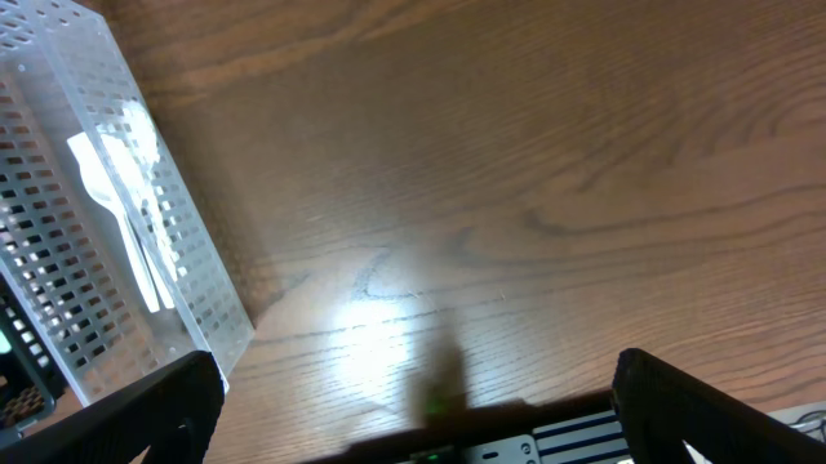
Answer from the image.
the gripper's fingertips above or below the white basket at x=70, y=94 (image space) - below
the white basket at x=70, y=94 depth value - 28.1 centimeters
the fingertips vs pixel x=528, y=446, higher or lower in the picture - higher
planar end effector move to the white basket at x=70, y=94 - left 23.2 centimeters, up 3.8 centimeters
